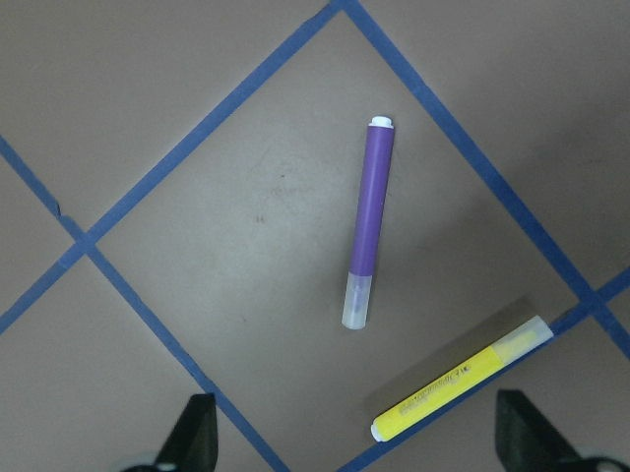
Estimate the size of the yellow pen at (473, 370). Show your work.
Real size: about 13.3 cm
Opposite edges: (372, 434), (547, 324)
Size in pixels = sqrt((547 - 372)^2 + (434 - 324)^2) = 207 px
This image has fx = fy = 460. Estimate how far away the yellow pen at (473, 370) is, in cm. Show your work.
Distance = focal length * real size / size in pixels = 460 * 13.3 / 207 = 29.6 cm
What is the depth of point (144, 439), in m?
0.341
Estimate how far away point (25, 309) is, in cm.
33.6
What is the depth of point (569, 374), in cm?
29.3
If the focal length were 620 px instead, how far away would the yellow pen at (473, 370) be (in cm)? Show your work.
Distance = focal length * real size / size in pixels = 620 * 13.3 / 207 = 39.8 cm
